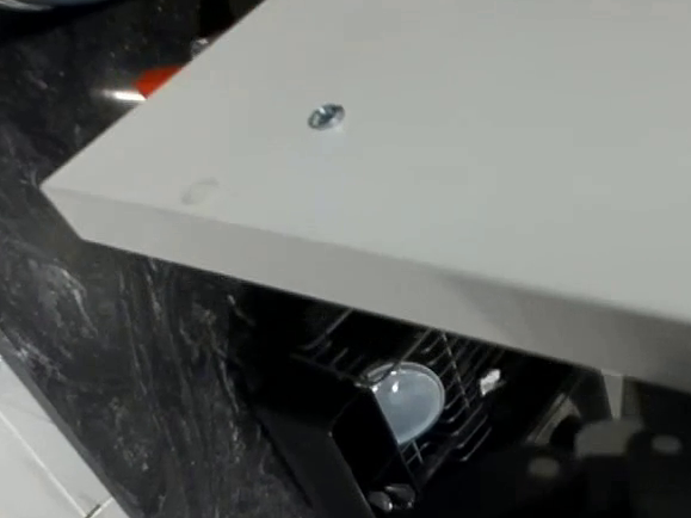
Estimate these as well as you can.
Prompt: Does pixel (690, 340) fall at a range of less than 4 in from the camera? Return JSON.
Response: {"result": false}

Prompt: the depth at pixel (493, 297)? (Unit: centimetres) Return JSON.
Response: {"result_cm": 15.3}

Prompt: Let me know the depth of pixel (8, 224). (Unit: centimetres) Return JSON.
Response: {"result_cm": 74.2}

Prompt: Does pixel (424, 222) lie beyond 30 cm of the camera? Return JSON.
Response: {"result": false}

